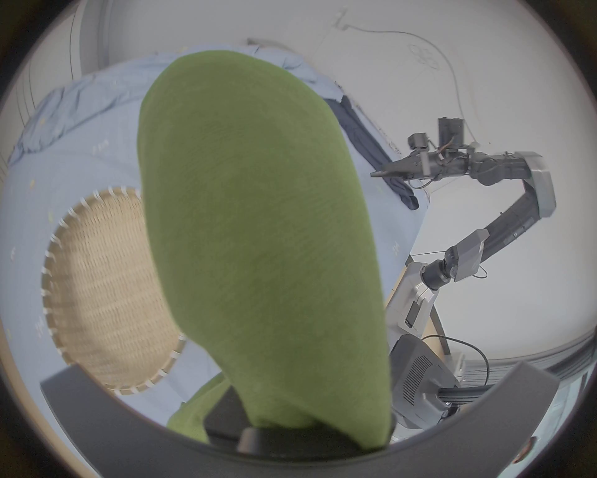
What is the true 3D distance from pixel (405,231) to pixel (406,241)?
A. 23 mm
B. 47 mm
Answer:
B. 47 mm
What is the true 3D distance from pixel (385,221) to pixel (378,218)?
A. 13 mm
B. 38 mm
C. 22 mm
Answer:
B. 38 mm
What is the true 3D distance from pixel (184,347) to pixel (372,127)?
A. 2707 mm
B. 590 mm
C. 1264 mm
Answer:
C. 1264 mm
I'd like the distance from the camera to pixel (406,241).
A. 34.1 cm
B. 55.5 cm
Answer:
B. 55.5 cm
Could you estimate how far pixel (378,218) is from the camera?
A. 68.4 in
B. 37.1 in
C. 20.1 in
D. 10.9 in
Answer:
C. 20.1 in
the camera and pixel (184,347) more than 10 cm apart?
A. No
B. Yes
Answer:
B. Yes
